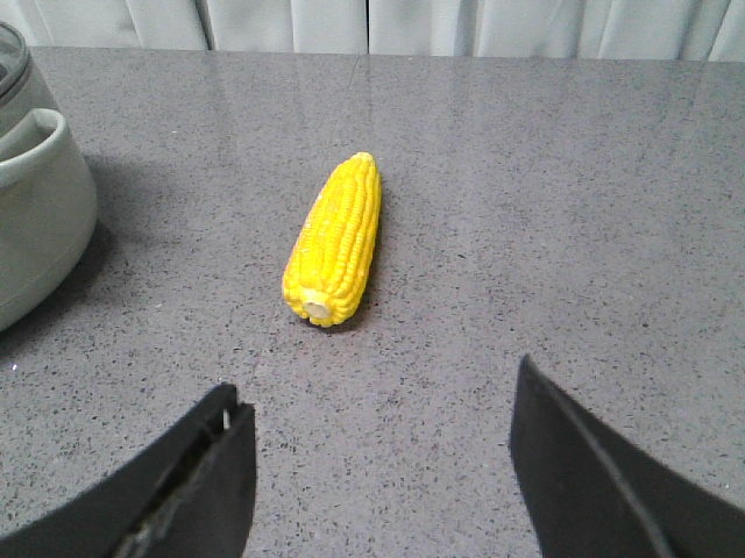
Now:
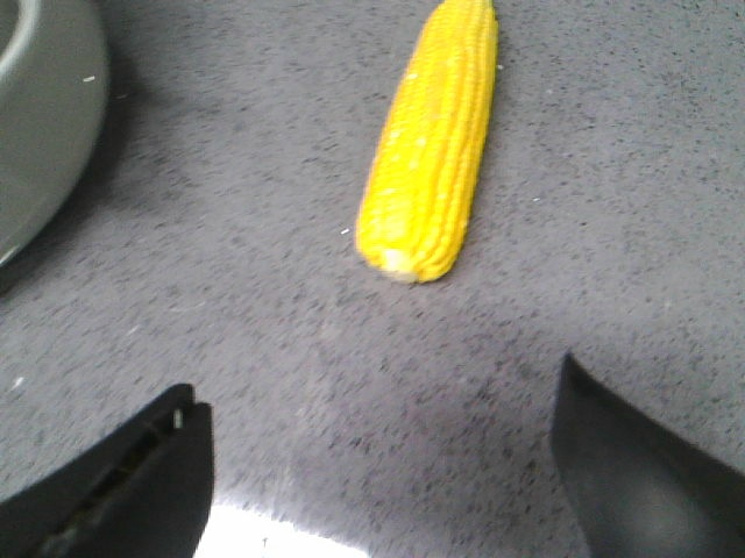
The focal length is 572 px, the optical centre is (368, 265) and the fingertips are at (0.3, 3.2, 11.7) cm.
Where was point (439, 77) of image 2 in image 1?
[338, 192]
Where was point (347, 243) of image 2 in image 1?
[278, 312]
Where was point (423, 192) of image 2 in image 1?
[329, 248]
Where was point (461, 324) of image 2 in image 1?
[370, 356]
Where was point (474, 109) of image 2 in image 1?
[364, 210]
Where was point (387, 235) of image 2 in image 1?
[303, 276]
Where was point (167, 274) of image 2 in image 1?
[128, 343]
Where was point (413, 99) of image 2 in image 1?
[320, 205]
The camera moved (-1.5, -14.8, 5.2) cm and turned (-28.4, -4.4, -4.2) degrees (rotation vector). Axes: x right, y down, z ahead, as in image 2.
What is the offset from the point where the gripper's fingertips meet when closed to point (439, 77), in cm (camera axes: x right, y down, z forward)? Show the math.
In image 1: (338, 192)
Lens distortion: small
Without the rotation = (338, 192) rotated by (28.4, 4.4, 4.2) degrees = (400, -146)
Shift in y = -146 − 77 = -223 px
Pixels from centre = -146 − 265 = -411 px
Depth = (focal length × move down − pixels from centre × move ahead) ÷ shift = (572 × (-14.8) − (-411) × 5.2) ÷ (-223) = (-8465.6 − (-2137.2)) ÷ (-223) = -6328.4 ÷ (-223) = 28.4 cm
Right of the camera = (x − centre x) × depth ÷ focal length = (439 − 368) × 28.4 ÷ 572 = 3.5 cm
Down from the camera = (y − centre y) × depth ÷ focal length = (77 − 265) × 28.4 ÷ 572 = -9.3 cm
Offset = (right, down, depth) − fingertips = (3.5, -9.3, 28.4) − (0.3, 3.2, 11.7) = (3.2, -12.5, 16.7) cm
Would the fingertips close on that exact spot? no
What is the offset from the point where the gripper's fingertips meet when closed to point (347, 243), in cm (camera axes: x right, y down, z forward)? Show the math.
In image 1: (278, 312)
Lens distortion: small
Without the rotation = (278, 312) rotated by (28.4, 4.4, 4.2) degrees = (325, 9)
Shift in y = 9 − 243 = -234 px
Pixels from centre = 9 − 265 = -256 px
Depth = (focal length × move down − pixels from centre × move ahead) ÷ shift = (572 × (-14.8) − (-256) × 5.2) ÷ (-234) = (-8465.6 − (-1331.2)) ÷ (-234) = -7134.4 ÷ (-234) = 30.5 cm
Right of the camera = (x − centre x) × depth ÷ focal length = (347 − 368) × 30.5 ÷ 572 = -1.1 cm
Down from the camera = (y − centre y) × depth ÷ focal length = (243 − 265) × 30.5 ÷ 572 = -1.2 cm
Offset = (right, down, depth) − fingertips = (-1.1, -1.2, 30.5) − (0.3, 3.2, 11.7) = (-1.4, -4.4, 18.8) cm
Would the fingertips close on that exact spot? no
